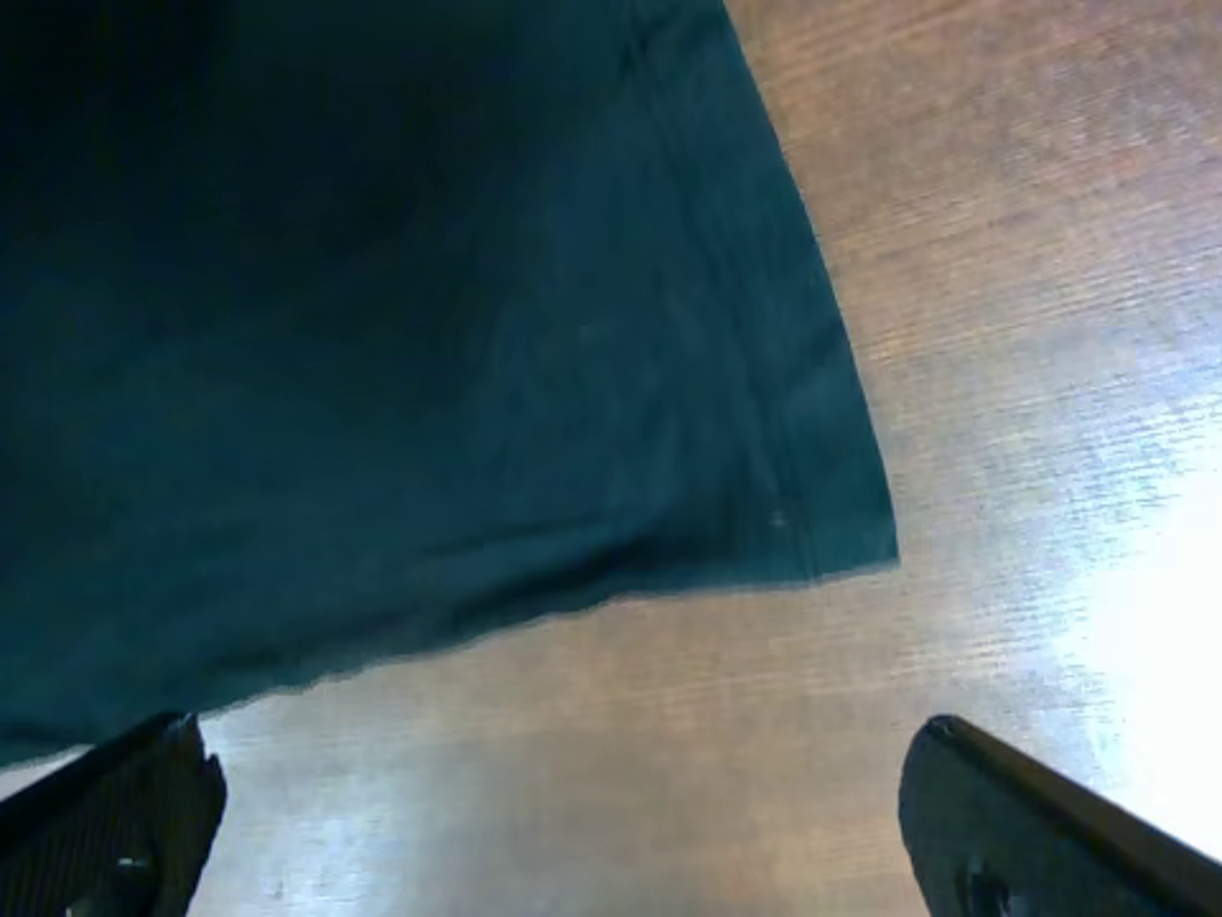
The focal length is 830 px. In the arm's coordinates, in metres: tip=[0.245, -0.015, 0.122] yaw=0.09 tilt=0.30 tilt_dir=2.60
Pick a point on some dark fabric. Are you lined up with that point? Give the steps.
Dark fabric: pixel (301, 360)
Where the gripper would land: (683, 468)
Error right in the picture ≈ -0.110 m
Error up in the picture ≈ 0.025 m
Picture right, in the arm's axes = (cos(yaw), sin(yaw)) = (cos(0.09), sin(0.09)) = (0.996, 0.090)
Picture up, in the arm's axes = (-sin(yaw), cos(yaw)) = (-0.090, 0.996)
Move = error right × picture right + error up × picture up = -0.110 × (0.996, 0.090) + 0.025 × (-0.090, 0.996) = (-0.112, 0.015) m
Target = tip + move = (0.245, -0.015) + (-0.112, 0.015) = (0.133, 0.000) m
Length of the move = √((-0.112)² + 0.015²) = 0.113 m
Lined up (within 0.02 m)? 0.113 ≥ 0.02, so no
